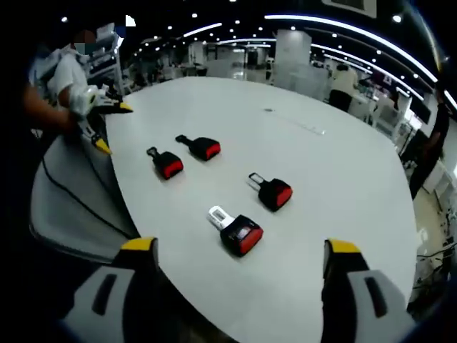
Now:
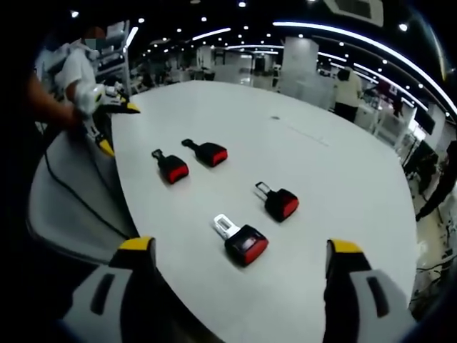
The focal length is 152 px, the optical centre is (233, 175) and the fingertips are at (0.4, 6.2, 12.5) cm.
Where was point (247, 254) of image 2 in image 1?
[243, 244]
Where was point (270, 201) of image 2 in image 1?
[263, 191]
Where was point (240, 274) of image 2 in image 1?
[237, 265]
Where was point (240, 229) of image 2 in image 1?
[235, 219]
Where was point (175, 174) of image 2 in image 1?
[170, 170]
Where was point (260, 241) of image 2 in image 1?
[254, 231]
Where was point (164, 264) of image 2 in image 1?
[163, 255]
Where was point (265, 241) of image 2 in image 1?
[260, 230]
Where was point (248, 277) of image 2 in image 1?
[244, 268]
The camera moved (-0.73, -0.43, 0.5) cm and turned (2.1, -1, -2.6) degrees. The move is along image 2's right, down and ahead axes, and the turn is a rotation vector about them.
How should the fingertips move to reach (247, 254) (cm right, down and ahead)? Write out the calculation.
Match in image 1: (243, 244)
Lens distortion: small
Corrected for the turn = (243, 244) rotated by (-2.1, 1, 2.6) degrees = (243, 251)
Shift in x = 243 - 247 = -4 px, too small to triangulate
Depth ~ 17.9 cm
Right of the camera ~ 1.9 cm
Down from the camera ~ 10.4 cm
From the fingertips = (right, down, depth) - fingertips = (1.9, 10.4, 17.9) - (0.4, 6.2, 12.5) = (1.5, 4.2, 5.4) cm
Between the fingers? no
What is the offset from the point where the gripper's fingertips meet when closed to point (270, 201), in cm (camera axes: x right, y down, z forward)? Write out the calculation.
Match in image 1: (263, 191)
Lens distortion: small
Corrected for the turn = (263, 191) rotated by (-2.1, 1, 2.6) degrees = (265, 198)
Shift in x = 265 - 270 = -5 px, too small to triangulate
Depth ~ 25.3 cm
Right of the camera ~ 6.4 cm
Down from the camera ~ 4.5 cm
From the fingertips = (right, down, depth) - fingertips = (6.4, 4.5, 25.3) - (0.4, 6.2, 12.5) = (6.0, -1.7, 12.8) cm
Between the fingers? no
